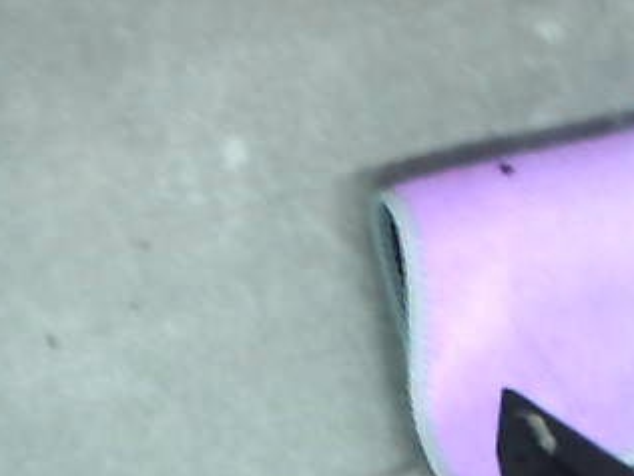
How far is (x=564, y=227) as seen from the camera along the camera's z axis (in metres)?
0.32

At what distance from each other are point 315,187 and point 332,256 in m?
0.02

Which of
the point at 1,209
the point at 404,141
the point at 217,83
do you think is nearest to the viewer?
the point at 1,209

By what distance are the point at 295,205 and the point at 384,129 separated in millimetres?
42

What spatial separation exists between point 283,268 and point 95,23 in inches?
4.09

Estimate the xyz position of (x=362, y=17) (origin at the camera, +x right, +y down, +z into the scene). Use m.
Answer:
(0.016, -0.078, 0.321)

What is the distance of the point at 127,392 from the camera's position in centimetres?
29.8

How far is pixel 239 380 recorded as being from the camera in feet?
1.02

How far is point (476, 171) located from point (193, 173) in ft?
0.31

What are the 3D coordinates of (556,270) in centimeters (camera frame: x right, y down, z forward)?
(8.2, 1.1, 32.5)

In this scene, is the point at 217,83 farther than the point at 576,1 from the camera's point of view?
No

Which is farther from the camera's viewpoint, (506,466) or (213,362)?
(213,362)

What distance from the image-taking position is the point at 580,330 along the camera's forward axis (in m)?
0.34

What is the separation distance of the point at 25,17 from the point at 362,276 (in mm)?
144

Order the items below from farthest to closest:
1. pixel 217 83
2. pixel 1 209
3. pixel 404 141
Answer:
1. pixel 404 141
2. pixel 217 83
3. pixel 1 209

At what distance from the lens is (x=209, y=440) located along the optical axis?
307 millimetres

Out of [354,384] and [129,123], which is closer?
[129,123]

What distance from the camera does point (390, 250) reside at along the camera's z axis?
321mm

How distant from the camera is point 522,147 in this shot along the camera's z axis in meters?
0.34

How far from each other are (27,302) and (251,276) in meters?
0.07

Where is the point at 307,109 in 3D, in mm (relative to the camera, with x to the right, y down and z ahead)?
(-3, -45, 316)

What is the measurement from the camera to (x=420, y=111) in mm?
328

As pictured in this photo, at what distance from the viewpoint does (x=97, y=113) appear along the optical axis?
0.29m
